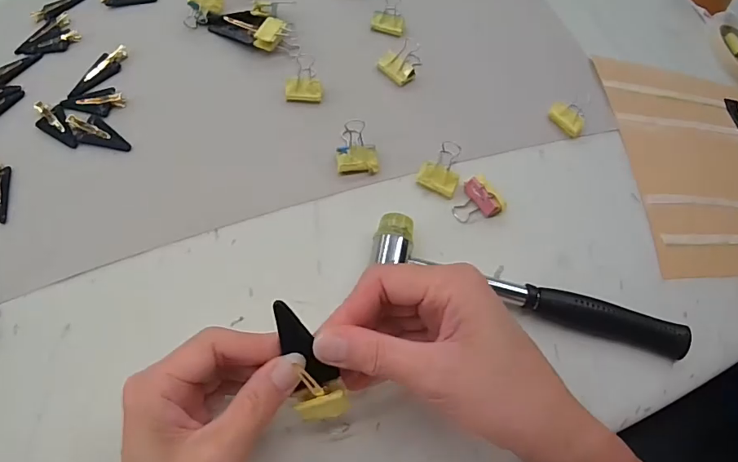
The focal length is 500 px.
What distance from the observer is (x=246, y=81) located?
1.205ft

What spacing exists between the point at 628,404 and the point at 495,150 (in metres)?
0.202

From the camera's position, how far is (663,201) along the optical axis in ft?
1.196

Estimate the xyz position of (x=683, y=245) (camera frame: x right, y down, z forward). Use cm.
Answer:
(26.0, -0.1, 35.4)

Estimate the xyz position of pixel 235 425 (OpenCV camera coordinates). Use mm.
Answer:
(-58, 87, 207)

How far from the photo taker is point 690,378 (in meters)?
0.315

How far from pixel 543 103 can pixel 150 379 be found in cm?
34.7

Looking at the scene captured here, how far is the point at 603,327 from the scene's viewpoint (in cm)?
31.1

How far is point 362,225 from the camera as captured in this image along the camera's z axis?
0.329 meters

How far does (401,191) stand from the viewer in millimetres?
340

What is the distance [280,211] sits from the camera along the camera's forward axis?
327mm

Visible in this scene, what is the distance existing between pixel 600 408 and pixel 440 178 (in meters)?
0.187

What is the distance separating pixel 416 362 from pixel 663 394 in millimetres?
222

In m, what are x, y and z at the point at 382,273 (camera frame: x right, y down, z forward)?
(0.006, 0.020, 0.238)

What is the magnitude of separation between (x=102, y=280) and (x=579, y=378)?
1.057ft

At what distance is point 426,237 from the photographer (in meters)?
0.329

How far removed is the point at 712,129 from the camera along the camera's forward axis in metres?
0.406
